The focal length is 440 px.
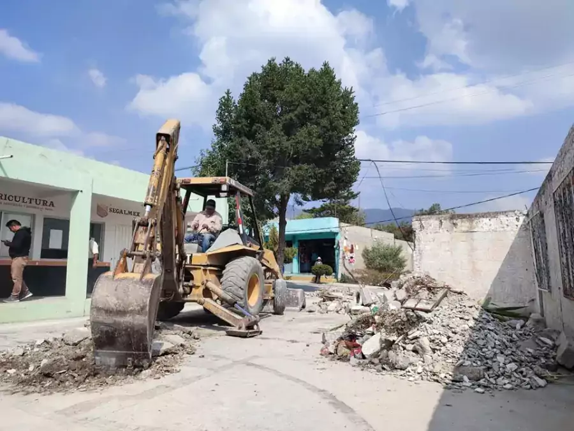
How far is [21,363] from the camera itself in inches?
198

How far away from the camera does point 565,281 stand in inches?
230

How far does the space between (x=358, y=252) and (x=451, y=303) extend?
76.5ft

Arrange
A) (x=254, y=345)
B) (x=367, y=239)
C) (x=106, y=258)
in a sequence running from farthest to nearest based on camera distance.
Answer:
(x=367, y=239) → (x=106, y=258) → (x=254, y=345)

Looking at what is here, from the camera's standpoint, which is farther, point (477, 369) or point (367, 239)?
point (367, 239)

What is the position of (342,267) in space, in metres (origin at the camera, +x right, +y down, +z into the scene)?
(3.72, 3.53, 29.84)

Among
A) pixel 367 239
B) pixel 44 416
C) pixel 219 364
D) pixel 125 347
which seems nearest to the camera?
pixel 44 416

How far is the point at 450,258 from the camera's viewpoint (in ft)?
35.7

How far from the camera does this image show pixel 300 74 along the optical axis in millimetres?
17953

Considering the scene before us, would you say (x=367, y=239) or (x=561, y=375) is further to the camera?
(x=367, y=239)

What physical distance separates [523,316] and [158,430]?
741 centimetres

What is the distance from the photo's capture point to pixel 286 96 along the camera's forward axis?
16922 millimetres

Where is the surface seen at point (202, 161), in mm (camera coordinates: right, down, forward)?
(-3578, -2295, 18734)

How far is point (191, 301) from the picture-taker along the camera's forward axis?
768 cm

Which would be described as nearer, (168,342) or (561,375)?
(561,375)

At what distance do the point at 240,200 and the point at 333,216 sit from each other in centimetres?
3460

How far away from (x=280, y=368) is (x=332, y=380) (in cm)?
77

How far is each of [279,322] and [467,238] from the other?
501 centimetres

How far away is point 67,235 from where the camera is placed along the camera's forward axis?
490 inches

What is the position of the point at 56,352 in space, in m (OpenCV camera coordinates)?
(-2.80, 1.66, 5.38)

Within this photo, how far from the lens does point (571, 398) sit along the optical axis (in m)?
4.29

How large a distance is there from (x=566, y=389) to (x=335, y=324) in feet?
17.1

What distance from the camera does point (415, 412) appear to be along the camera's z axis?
13.0 feet
